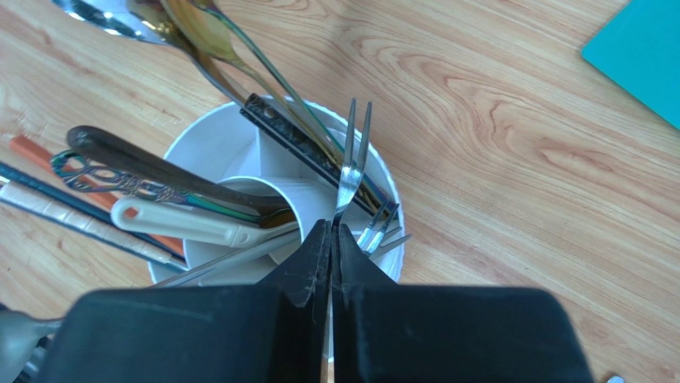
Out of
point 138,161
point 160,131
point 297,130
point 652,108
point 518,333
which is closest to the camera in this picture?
point 518,333

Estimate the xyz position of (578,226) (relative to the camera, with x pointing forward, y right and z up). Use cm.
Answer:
(23.7, 17.0, -2.5)

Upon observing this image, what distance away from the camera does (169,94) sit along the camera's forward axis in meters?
0.303

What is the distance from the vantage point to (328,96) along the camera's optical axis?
0.897 feet

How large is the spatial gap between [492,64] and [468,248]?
0.135m

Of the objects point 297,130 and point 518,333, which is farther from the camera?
point 297,130

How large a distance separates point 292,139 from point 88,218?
10.1 cm

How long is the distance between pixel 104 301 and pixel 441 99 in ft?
0.842

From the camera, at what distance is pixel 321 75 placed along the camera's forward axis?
274 millimetres

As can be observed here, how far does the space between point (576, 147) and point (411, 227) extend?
5.00 inches

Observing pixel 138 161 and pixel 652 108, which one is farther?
pixel 652 108

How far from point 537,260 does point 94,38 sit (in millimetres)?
425

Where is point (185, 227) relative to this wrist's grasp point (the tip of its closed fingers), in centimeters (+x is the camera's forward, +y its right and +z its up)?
(0.7, -6.8, 0.0)

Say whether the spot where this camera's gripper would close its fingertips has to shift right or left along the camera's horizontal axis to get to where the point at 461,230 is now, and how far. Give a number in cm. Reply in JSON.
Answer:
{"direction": "right", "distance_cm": 9.4}

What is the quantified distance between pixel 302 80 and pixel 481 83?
0.138 m

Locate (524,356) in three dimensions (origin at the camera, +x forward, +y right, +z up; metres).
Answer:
(0.030, 0.017, -0.015)

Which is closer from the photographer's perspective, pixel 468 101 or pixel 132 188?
pixel 132 188

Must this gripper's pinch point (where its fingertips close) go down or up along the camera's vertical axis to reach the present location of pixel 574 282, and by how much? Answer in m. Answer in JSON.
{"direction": "down", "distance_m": 0.048}

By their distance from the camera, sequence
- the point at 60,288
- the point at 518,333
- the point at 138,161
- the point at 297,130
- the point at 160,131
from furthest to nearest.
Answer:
the point at 60,288 → the point at 160,131 → the point at 297,130 → the point at 138,161 → the point at 518,333

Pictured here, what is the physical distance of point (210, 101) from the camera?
295 mm

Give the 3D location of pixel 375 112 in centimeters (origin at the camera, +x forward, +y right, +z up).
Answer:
(26.6, 3.1, 6.0)

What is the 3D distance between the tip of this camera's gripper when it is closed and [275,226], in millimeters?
63

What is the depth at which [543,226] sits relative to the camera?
0.242 meters

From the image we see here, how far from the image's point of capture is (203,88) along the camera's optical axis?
0.296 meters

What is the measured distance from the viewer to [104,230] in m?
0.160

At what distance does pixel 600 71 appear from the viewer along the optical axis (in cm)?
23.3

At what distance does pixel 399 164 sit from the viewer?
262 millimetres
